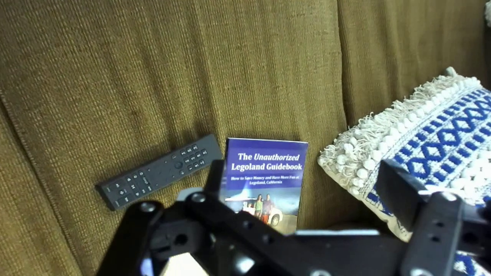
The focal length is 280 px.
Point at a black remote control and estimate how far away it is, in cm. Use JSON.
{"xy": [160, 172], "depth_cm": 41.2}
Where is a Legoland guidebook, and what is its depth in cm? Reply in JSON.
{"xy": [264, 184], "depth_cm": 49.8}
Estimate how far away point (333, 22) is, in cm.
52.9
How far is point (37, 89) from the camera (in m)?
0.355
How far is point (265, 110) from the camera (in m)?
0.482
